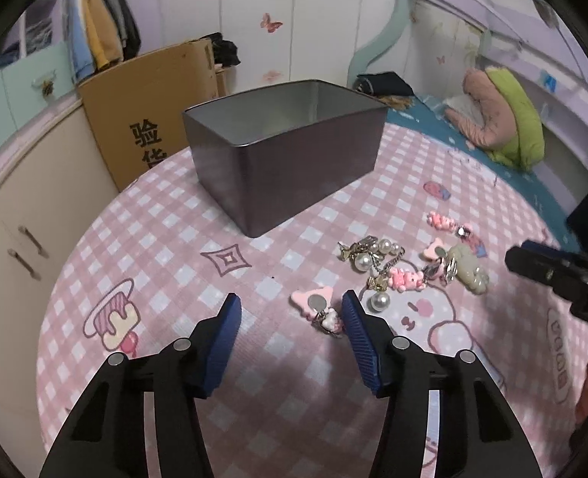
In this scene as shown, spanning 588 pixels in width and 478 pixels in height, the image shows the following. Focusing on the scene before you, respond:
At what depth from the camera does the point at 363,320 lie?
9.1 cm

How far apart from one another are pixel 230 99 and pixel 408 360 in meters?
0.207

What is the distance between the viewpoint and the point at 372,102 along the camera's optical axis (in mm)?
173

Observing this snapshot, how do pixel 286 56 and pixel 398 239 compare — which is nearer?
pixel 398 239

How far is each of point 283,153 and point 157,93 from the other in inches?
27.78

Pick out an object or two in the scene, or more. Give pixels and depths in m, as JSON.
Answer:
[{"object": "dark open metal box", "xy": [286, 156], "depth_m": 0.127}, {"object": "pink checked tablecloth", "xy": [179, 263], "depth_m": 0.142}, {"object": "pink clip", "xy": [442, 221], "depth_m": 0.167}, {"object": "pink bear charm", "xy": [406, 279], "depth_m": 0.134}, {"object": "cardboard box", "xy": [149, 114], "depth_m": 0.578}, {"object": "pink flat earring", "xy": [313, 302], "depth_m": 0.128}]

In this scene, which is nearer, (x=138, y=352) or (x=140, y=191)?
(x=138, y=352)

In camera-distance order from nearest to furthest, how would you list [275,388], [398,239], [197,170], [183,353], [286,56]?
1. [183,353]
2. [275,388]
3. [398,239]
4. [197,170]
5. [286,56]

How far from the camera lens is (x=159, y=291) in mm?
128

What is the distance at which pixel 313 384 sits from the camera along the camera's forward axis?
3.93 inches

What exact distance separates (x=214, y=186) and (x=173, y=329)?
10.2cm

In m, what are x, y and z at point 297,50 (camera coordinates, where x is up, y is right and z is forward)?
(1.105, 0.024, 1.052)

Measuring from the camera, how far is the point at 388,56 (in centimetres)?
110.4

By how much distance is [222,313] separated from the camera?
0.097 m

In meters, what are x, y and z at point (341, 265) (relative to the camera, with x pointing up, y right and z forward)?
(-0.017, 0.030, 0.145)

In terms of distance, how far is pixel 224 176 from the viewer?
134 millimetres

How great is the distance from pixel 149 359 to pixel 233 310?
0.154ft

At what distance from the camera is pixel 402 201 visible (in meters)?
0.186
